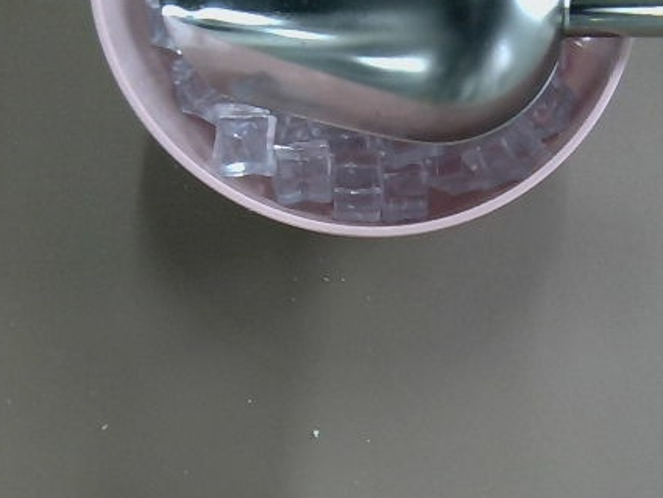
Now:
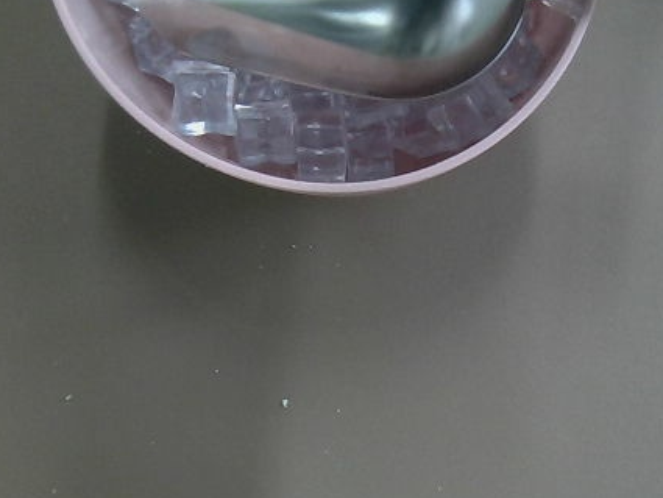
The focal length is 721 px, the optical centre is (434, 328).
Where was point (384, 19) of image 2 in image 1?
[423, 66]
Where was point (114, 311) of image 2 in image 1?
[150, 342]
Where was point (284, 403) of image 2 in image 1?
[315, 434]
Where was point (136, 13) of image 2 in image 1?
[178, 56]
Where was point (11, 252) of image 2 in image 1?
[50, 283]
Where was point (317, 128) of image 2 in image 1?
[353, 168]
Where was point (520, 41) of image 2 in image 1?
[554, 84]
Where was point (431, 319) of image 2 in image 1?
[460, 351]
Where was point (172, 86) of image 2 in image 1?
[213, 127]
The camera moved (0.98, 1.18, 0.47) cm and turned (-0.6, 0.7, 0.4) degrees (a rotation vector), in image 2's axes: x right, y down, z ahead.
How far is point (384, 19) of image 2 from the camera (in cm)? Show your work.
In image 1: (423, 66)
Lens distortion: small
With the camera's turn undone = (423, 66) rotated by (0.6, -0.7, -0.4) degrees = (412, 57)
Shift in y = 57 − 19 = 38 px
Pixels from centre = 57 − 328 = -271 px
Depth = (focal length × move down − pixels from centre × move ahead) / shift = (721 × 1.18 − (-271) × 0.47) / 38 = (850.78 − (-127.37)) / 38 = 978.15 / 38 = 25.7 cm
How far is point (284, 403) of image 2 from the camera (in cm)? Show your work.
In image 1: (315, 434)
Lens distortion: small
With the camera's turn undone = (315, 434) rotated by (0.6, -0.7, -0.4) degrees = (307, 427)
Shift in y = 427 − 403 = 24 px
Pixels from centre = 427 − 328 = 99 px
Depth = (focal length × move down − pixels from centre × move ahead) / shift = (721 × 1.18 − 99 × 0.47) / 24 = (850.78 − 46.53) / 24 = 804.25 / 24 = 33.5 cm
